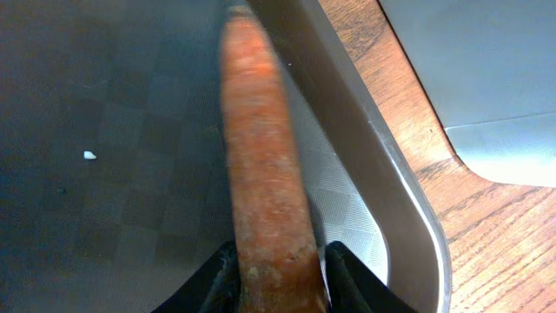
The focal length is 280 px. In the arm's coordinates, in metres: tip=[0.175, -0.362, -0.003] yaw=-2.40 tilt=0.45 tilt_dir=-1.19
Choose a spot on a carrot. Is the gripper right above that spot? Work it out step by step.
Carrot: at (282, 286)
Spot straight below the gripper: (277, 256)
Offset right in the picture ≈ -0.001 m
Offset up in the picture ≈ -0.001 m
Picture right, in the arm's axes = (cos(yaw), sin(yaw)) = (cos(-2.40), sin(-2.40)) = (-0.737, -0.675)
Picture up, in the arm's axes = (-sin(yaw), cos(yaw)) = (0.675, -0.737)
Move = offset right × picture right + offset up × picture up = -0.001 × (-0.737, -0.675) + (-0.001) × (0.675, -0.737) = (0.000, 0.001) m
Goal = tip + move = (0.175, -0.362) + (0.000, 0.001) = (0.175, -0.361) m
Length of the move = √(0.000² + 0.001²) = 0.001 m
Lined up (within 0.02 m)? 0.001 < 0.02, so yes
